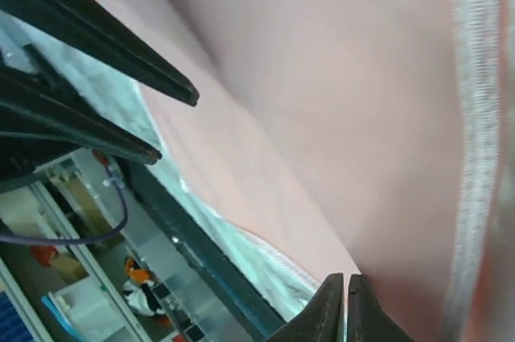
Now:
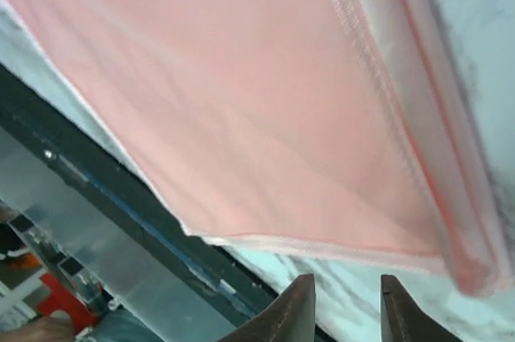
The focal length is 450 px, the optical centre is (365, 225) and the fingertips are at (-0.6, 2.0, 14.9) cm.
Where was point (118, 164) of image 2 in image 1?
[223, 255]
